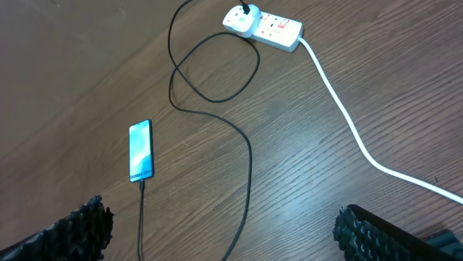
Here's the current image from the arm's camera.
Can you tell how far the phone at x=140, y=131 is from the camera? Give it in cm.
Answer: 63.4 centimeters.
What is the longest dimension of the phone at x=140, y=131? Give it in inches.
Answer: 6.1 inches.
